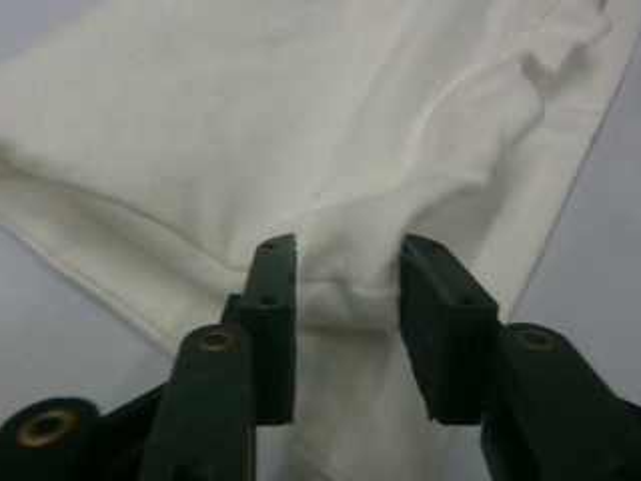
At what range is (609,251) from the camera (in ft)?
0.47

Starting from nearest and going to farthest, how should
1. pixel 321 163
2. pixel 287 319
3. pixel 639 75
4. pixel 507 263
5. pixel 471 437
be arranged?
pixel 287 319, pixel 471 437, pixel 507 263, pixel 321 163, pixel 639 75

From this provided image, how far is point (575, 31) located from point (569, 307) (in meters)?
0.12

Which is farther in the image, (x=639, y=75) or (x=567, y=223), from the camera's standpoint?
(x=639, y=75)

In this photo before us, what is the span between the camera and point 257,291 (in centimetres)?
7.8

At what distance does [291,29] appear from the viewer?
17.9 cm

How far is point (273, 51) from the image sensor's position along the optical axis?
0.17 metres

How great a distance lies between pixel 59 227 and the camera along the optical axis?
13.7cm

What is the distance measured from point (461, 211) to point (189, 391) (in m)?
0.10

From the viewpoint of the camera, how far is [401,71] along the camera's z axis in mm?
166

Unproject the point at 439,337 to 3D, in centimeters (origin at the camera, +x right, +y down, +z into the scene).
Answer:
(2.0, 1.7, 7.5)

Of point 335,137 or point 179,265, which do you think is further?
point 335,137

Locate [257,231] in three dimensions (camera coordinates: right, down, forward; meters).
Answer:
(-0.018, -0.003, 0.125)

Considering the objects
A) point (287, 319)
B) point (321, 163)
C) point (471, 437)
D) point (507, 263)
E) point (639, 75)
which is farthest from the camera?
point (639, 75)

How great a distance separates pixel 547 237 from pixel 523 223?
0.049 feet

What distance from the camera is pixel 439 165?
5.19 inches

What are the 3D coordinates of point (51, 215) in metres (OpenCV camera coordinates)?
(-0.086, -0.008, 0.136)

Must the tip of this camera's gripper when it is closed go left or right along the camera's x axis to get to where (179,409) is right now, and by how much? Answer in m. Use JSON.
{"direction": "left", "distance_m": 0.025}

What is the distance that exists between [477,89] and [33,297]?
0.545 feet

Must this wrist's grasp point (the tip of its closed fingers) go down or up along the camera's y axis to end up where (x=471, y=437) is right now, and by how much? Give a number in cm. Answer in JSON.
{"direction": "down", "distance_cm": 3.7}

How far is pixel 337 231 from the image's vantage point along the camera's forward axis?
10.2 cm

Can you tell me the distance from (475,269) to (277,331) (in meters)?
0.07

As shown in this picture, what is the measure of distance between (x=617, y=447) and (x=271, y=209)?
0.328 ft

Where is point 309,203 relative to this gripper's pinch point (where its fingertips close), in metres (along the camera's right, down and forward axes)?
(-0.011, -0.019, 0.018)

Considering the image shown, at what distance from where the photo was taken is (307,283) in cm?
10.0

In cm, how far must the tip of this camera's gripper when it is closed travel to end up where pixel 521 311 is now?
4.8

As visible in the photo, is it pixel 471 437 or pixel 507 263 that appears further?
pixel 507 263
